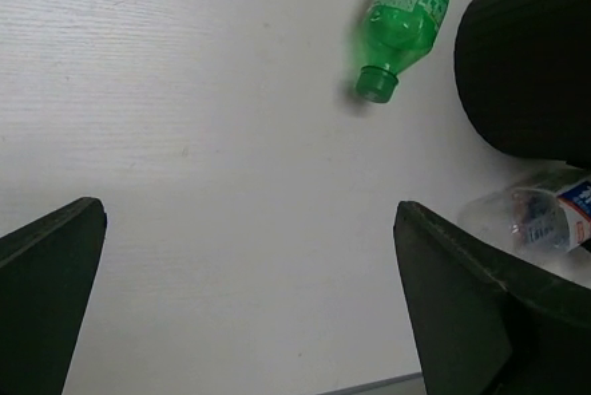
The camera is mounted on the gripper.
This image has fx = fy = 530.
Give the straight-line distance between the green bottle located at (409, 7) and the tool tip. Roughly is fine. 0.31m
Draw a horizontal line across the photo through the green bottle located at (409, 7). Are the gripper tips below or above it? below
